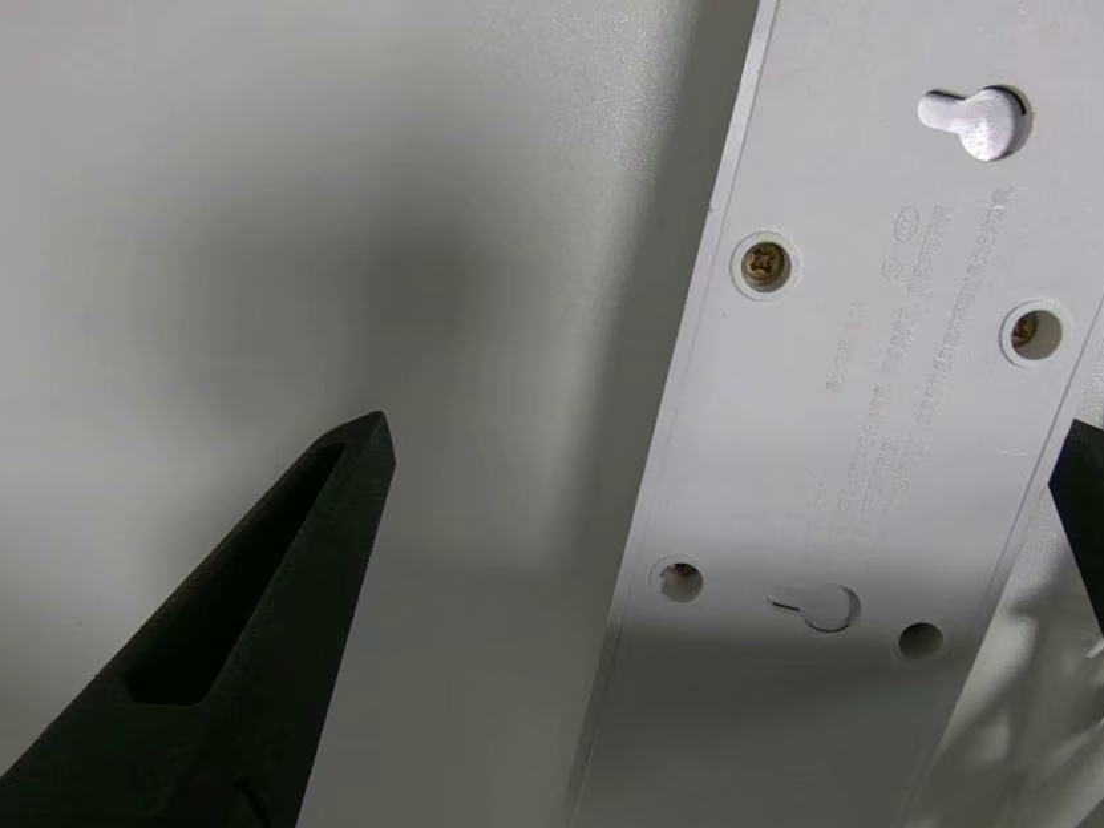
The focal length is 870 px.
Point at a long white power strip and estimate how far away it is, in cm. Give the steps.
Pixel: (957, 130)
Endpoints: (661, 412), (1031, 504)
Span in the image = √((1031 − 661)² + (504 − 412)²) = 381 px
Real span ≈ 4.4 cm
Depth = focal length × real span / span in the image = 870 × 4.4 / 381 = 10.0 cm
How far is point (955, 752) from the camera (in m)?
0.160
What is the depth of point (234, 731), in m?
0.074
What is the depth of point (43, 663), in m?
0.178
